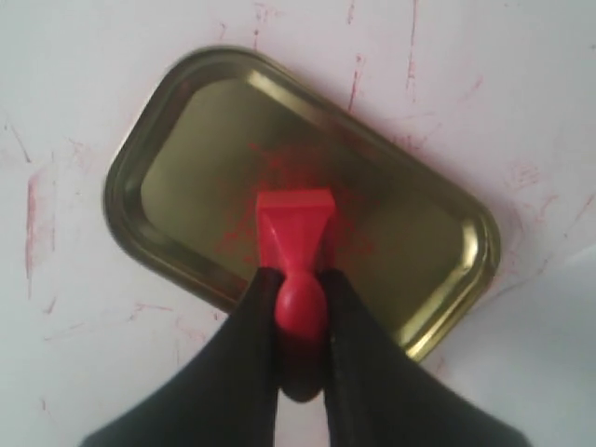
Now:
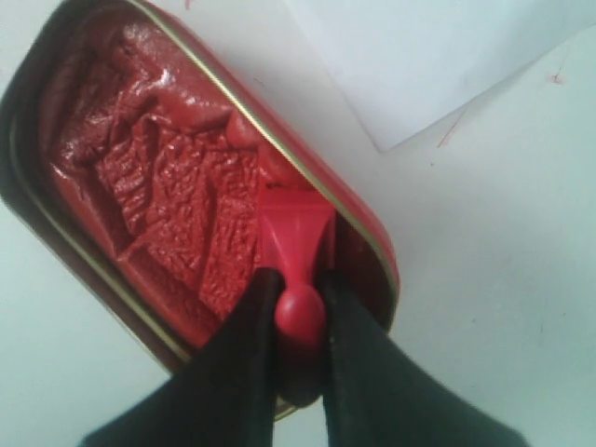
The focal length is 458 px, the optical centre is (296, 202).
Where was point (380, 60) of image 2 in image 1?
out of view
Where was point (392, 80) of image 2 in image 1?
out of view
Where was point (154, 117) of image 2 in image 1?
out of view
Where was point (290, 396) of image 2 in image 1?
on the gripper
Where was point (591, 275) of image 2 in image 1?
out of view
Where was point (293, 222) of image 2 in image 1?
moved
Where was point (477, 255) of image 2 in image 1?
out of view
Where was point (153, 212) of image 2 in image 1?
out of view
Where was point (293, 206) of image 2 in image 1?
moved
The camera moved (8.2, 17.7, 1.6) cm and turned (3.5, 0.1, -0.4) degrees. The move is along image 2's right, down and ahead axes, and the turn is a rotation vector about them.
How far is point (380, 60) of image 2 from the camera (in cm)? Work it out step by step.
Same point in image 1: out of view, so can't triangulate
Estimated depth: about 16.6 cm
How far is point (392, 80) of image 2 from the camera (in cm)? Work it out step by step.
Same point in image 1: out of view, so can't triangulate
Estimated depth: about 16.7 cm
